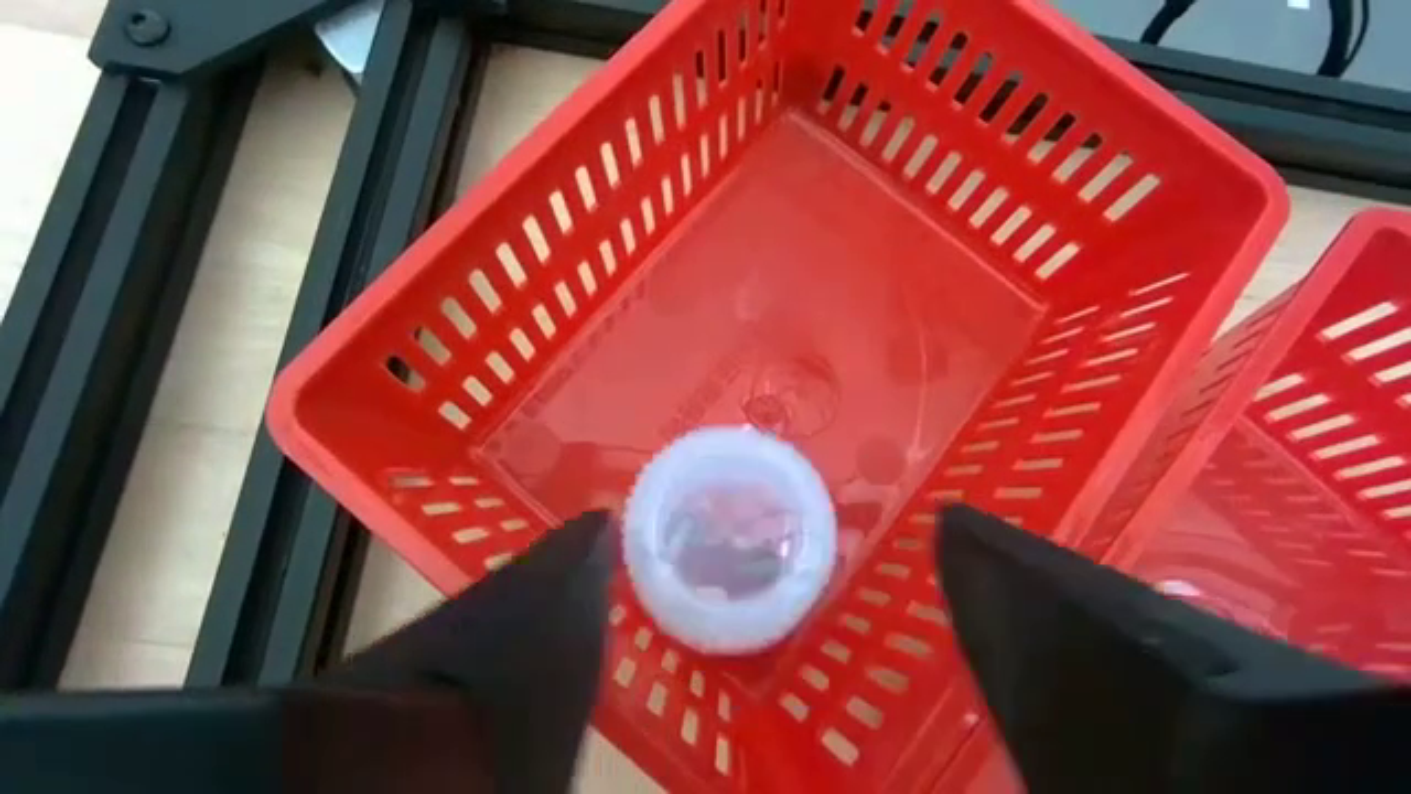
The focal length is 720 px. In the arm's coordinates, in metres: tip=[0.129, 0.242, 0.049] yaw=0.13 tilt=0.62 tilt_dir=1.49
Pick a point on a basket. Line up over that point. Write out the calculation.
Basket: at (869, 230)
Where the gripper would land: (722, 551)
Gap right in the picture ≈ 0.038 m
Gap up in the picture ≈ 0.080 m
Picture right, in the arm's axes = (cos(yaw), sin(yaw)) = (cos(0.13), sin(0.13)) = (0.992, 0.130)
Picture up, in the arm's axes = (-sin(yaw), cos(yaw)) = (-0.130, 0.992)
Move = gap right · picture right + gap up · picture up = 0.038 · (0.992, 0.130) + 0.080 · (-0.130, 0.992) = (0.027, 0.084) m
New position = tip + move = (0.129, 0.242) + (0.027, 0.084) = (0.156, 0.326) m
Length of the move = √(0.027² + 0.084²) = 0.088 m
Lined up before the move (within 0.02 m)? 0.088 ≥ 0.02, so no
